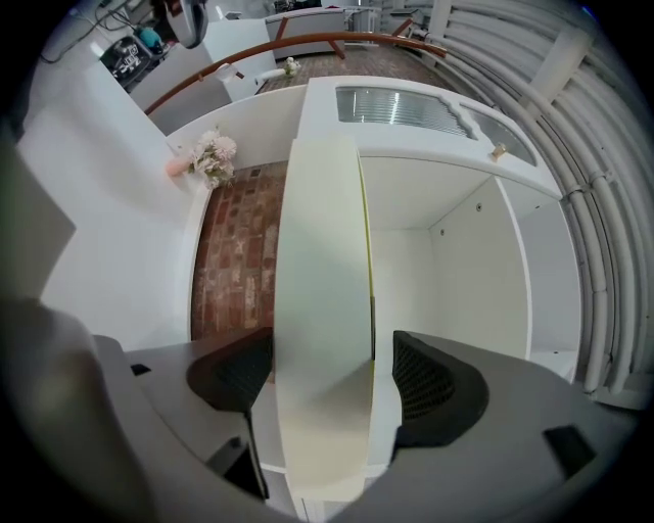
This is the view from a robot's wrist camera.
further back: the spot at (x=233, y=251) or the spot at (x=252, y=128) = The spot at (x=233, y=251).
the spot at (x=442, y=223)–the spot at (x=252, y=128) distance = 577 mm.
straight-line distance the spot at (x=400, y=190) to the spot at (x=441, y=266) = 230 mm.
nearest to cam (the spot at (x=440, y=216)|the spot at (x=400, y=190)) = The spot at (x=400, y=190).
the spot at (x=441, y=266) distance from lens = 333 mm.
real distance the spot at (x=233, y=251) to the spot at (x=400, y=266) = 535 mm.
